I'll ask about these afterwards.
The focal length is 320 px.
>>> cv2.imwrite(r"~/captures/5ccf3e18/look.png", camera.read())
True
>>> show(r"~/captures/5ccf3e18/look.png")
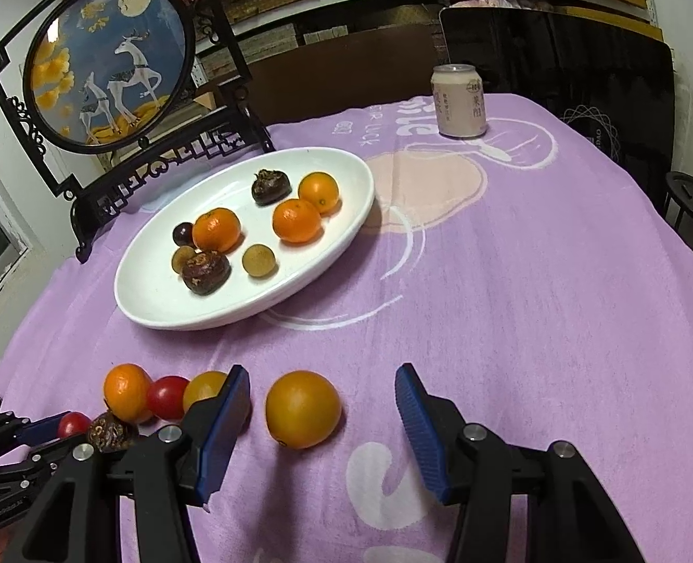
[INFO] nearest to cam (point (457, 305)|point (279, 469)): point (279, 469)
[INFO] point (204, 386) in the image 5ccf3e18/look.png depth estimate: 14.7 centimeters
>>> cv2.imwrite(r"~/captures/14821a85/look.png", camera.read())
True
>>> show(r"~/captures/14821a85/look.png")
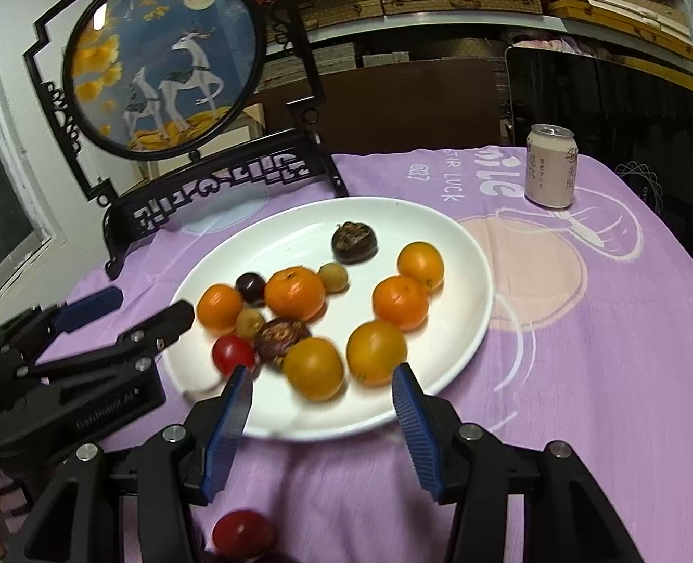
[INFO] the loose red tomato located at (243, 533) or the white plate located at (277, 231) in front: the loose red tomato
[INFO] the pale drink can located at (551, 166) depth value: 28.4 centimeters
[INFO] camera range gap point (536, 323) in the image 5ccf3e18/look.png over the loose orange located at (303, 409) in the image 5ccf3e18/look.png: 2.5 centimeters
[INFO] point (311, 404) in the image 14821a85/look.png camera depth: 18.7 centimeters
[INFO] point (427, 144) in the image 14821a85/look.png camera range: 98.9 centimeters
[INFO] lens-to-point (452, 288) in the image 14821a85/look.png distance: 23.4 centimeters
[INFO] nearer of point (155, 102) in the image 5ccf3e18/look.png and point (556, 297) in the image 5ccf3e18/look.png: point (556, 297) in the image 5ccf3e18/look.png
